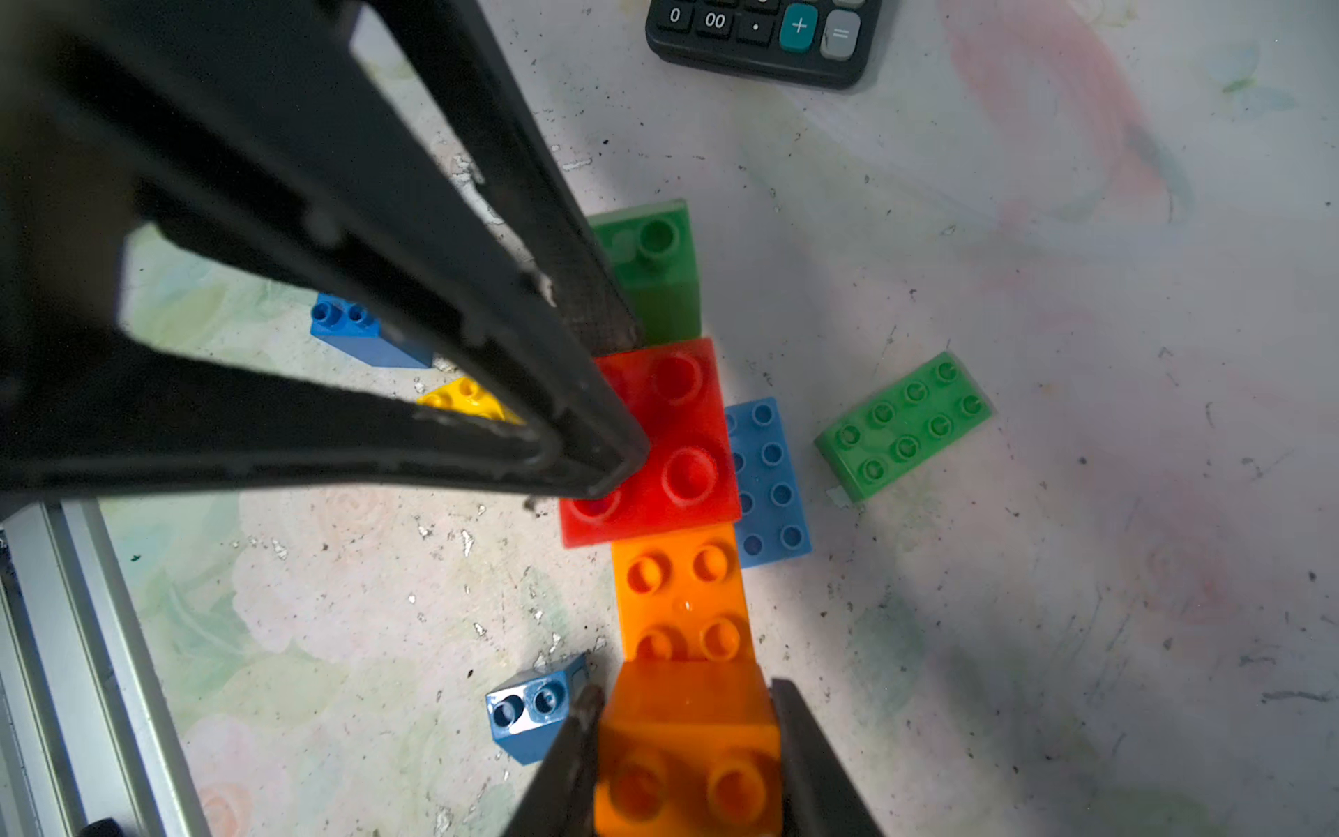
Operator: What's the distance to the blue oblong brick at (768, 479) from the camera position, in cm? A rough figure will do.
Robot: I'd say 20 centimetres.
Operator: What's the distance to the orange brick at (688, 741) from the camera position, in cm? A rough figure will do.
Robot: I'd say 8 centimetres.
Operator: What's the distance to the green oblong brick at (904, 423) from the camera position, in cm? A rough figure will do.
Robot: I'd say 20 centimetres.
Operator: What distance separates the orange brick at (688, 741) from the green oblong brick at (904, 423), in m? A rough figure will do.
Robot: 0.17 metres
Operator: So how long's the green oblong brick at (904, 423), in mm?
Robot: Roughly 70 millimetres at its longest.
